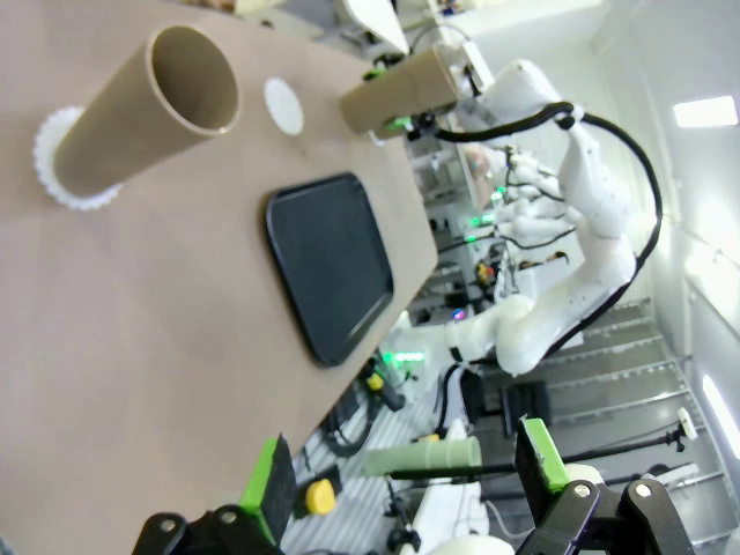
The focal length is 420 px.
How far into the scene is the point at column 616, row 354, counting from the camera?
3.861 m
closest to cam between the point at column 46, row 227 and the point at column 602, row 362?
the point at column 46, row 227
How far into the scene is the point at column 399, row 398, counting from the camera?
1.016 m
Does the point at column 86, row 84 appear deeper in the image than the point at column 200, row 43? (Y/N)
Y
dist the point at column 630, row 421 to the point at column 200, row 43?
4.181 m
